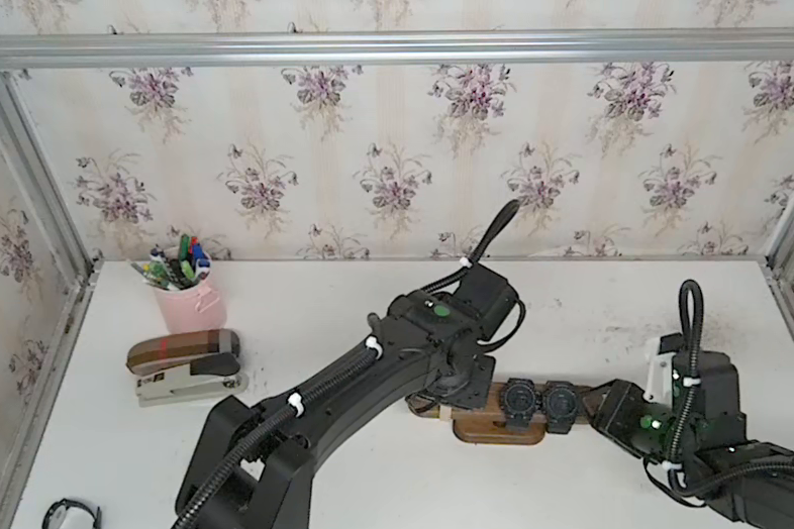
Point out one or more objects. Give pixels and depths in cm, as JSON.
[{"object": "thin black band watch", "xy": [54, 515], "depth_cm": 90.0}, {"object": "brown and white stapler", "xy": [191, 365], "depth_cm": 102.0}, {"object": "pens in cup", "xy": [182, 270], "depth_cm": 103.4}, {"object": "pink pen cup", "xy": [197, 308], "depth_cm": 104.7}]
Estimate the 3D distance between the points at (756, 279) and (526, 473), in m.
0.553
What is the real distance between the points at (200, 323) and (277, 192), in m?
0.238
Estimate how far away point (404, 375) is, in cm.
64.8
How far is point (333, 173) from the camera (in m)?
1.139
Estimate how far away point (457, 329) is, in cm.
68.1
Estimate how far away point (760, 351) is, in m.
1.112
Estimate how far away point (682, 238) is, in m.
1.243
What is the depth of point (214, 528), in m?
0.572
